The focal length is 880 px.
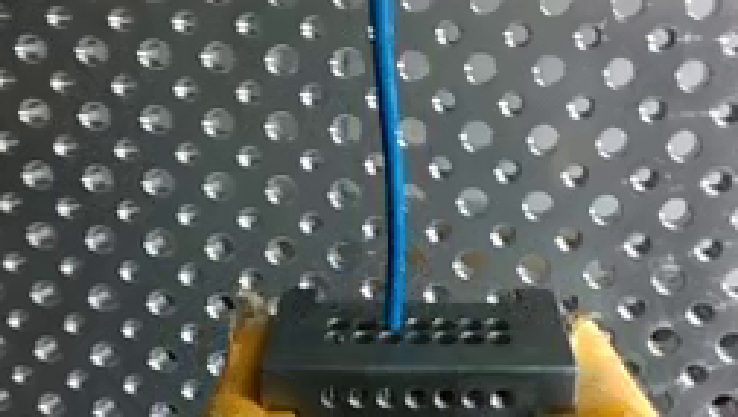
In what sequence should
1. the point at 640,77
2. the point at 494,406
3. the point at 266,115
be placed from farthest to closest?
the point at 266,115 > the point at 640,77 > the point at 494,406

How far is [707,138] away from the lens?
0.25 m

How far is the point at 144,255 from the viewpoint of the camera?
0.29 meters

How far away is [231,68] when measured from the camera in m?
0.27

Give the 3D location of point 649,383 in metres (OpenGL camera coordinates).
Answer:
(0.087, -0.054, -0.269)

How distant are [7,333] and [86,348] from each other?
0.03 m

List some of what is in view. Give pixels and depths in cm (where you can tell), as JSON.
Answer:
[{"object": "blue cable", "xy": [392, 121]}, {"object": "dark grey connector", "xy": [415, 357], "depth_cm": 11.4}]

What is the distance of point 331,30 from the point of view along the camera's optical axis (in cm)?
26.3

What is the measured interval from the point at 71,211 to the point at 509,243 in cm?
14.1

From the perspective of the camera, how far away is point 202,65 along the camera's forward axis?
271 mm

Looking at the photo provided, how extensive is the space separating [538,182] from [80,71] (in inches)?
5.73

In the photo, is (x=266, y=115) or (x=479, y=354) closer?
(x=479, y=354)

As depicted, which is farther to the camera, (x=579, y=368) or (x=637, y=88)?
(x=637, y=88)

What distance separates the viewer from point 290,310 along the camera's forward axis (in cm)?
12.7

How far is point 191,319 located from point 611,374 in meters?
0.20

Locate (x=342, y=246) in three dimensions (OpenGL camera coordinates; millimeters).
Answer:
(-8, -12, -277)

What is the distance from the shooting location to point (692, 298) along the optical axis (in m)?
0.26

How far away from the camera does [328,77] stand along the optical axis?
0.872 feet
